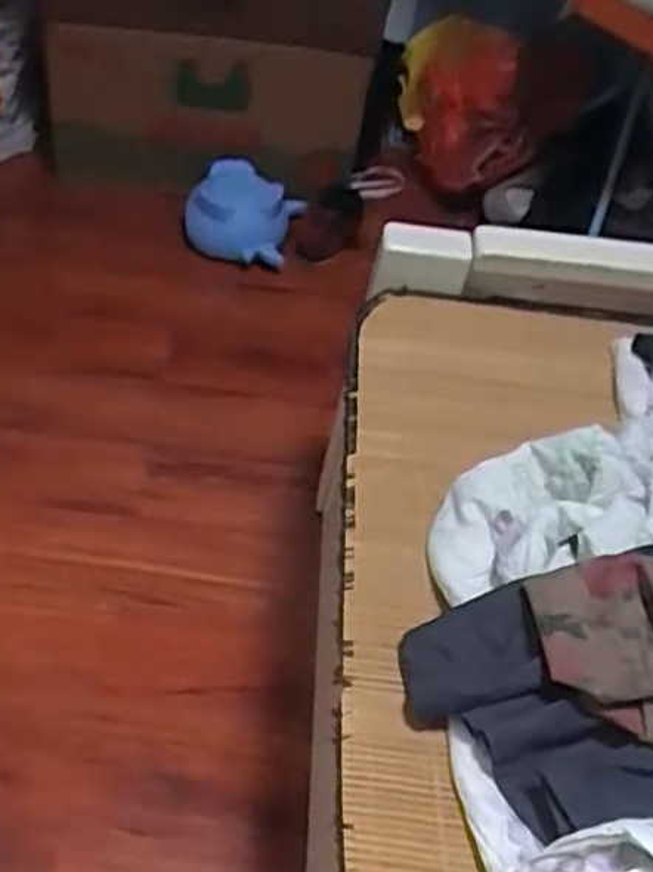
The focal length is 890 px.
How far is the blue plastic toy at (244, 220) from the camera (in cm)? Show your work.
Opposite edges: (188, 194), (287, 232)
Actual span ≈ 19.0 cm
Span in pixels = √((287 − 188)² + (232 − 194)²) = 106 px
Depth = focal length × actual span ÷ span in pixels = 890 × 19.0 ÷ 106 = 159.5 cm
